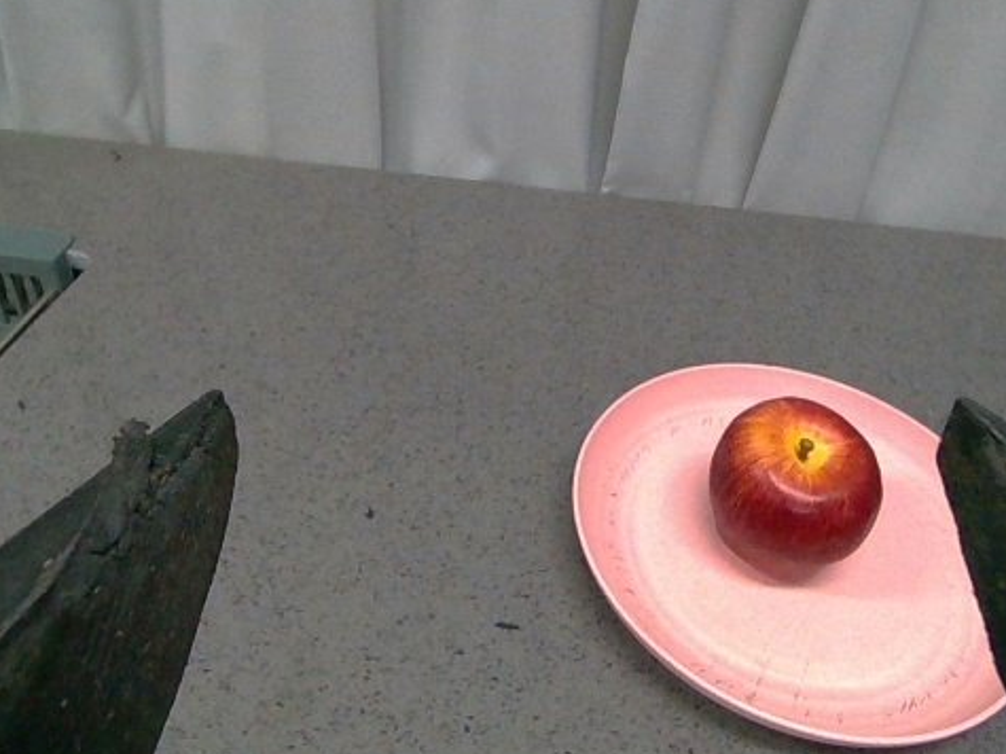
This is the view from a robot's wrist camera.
> how wide would u say the apple is
Use m.
0.077 m
> What's the range from the camera to the apple? Use m.
0.391 m
